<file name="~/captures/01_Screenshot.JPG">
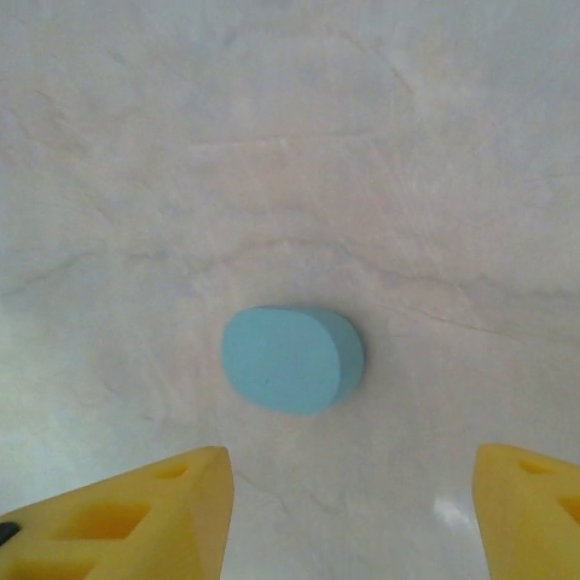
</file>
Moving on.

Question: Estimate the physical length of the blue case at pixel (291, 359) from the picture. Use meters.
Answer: 0.060 m.

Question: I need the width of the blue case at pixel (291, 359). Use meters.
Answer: 0.041 m.

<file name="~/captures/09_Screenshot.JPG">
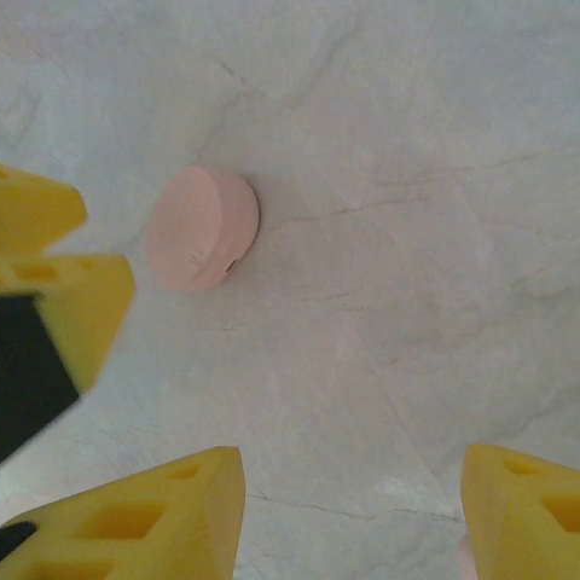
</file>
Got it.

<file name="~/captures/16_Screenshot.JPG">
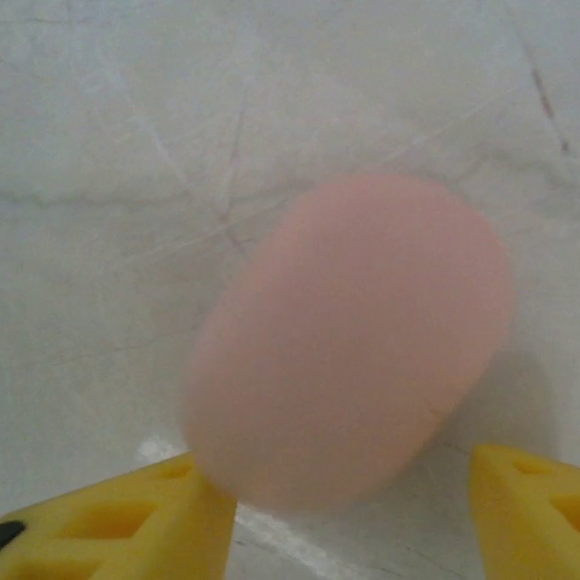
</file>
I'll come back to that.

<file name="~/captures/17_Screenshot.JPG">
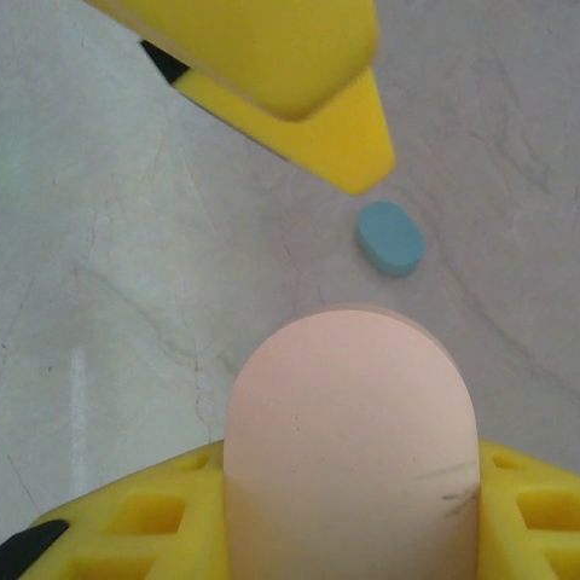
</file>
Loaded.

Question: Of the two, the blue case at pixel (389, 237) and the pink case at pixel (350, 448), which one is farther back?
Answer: The blue case.

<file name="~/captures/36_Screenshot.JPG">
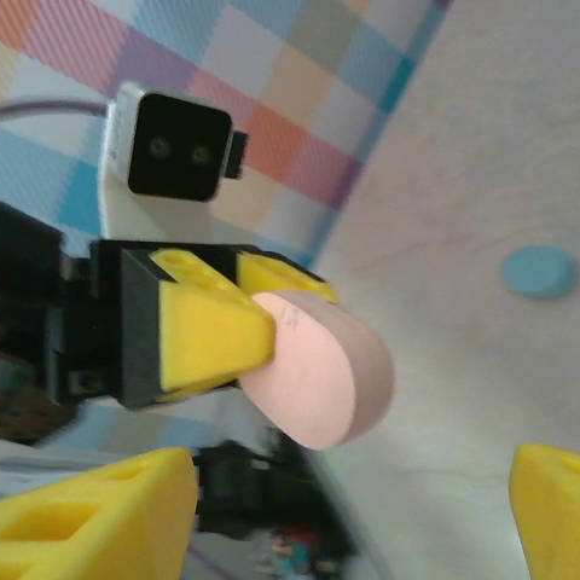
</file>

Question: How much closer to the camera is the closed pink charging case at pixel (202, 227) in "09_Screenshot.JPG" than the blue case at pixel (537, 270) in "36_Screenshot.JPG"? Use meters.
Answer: 0.196 m.

